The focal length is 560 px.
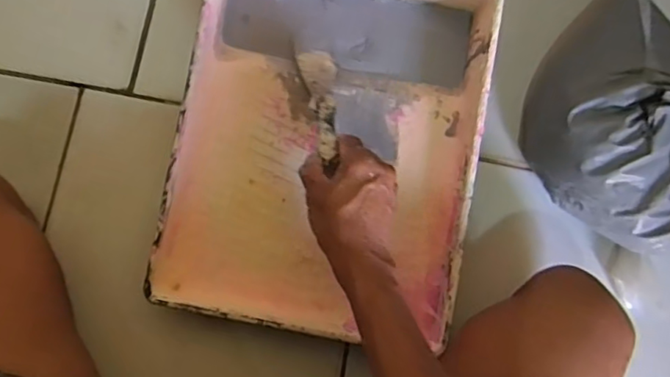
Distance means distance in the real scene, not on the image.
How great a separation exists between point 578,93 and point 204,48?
0.36 metres

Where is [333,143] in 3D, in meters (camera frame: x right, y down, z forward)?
(-0.003, -0.042, 0.504)

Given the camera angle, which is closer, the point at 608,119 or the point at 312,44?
the point at 608,119

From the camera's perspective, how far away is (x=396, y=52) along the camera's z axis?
57.4cm

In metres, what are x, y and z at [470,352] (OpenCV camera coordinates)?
(0.109, 0.131, 0.479)

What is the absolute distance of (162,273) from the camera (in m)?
0.53

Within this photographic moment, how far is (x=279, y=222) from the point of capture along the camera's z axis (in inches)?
21.65

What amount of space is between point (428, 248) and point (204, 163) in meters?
0.23

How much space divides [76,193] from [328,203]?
292 millimetres

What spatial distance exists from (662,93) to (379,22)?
0.27m

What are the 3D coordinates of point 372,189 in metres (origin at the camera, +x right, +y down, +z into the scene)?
(0.028, 0.000, 0.438)

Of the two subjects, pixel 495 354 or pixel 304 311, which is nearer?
pixel 495 354

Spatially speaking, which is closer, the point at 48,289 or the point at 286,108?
the point at 48,289

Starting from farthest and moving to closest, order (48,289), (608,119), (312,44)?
(312,44)
(608,119)
(48,289)

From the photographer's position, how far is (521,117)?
59.6 centimetres

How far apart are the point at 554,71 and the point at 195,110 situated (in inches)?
14.25

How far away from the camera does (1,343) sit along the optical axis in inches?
16.63

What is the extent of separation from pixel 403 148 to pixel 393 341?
0.741 feet

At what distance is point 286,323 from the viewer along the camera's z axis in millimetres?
518

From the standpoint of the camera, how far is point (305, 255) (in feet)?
1.79

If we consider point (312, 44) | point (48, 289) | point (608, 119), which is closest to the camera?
point (48, 289)

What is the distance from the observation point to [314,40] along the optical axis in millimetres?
570

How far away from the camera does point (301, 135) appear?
55.6cm
